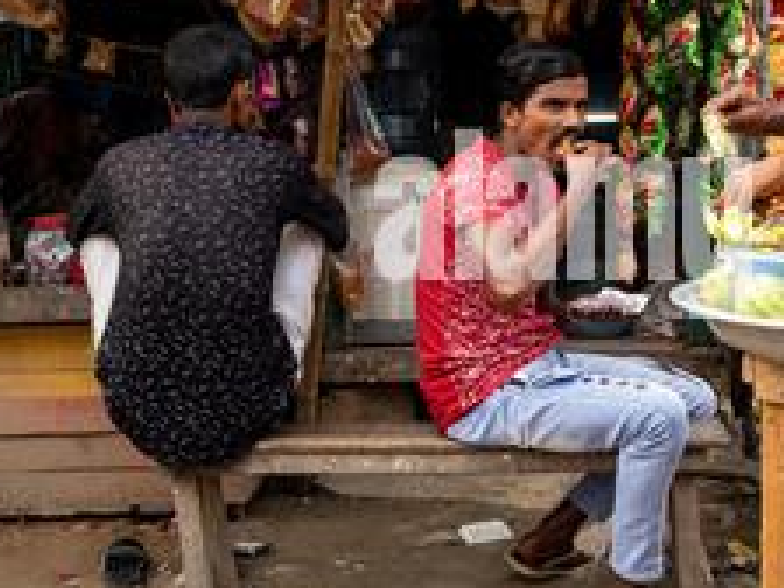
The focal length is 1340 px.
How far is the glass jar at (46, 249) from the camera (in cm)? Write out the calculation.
Edge pixels: (50, 215), (50, 285)
Physical size ≈ 24.5 cm
Size in pixels = 285 - 215 = 70 px
Depth = focal length · physical size / size in pixels = 1340 · 24.5 / 70 = 469.0 cm
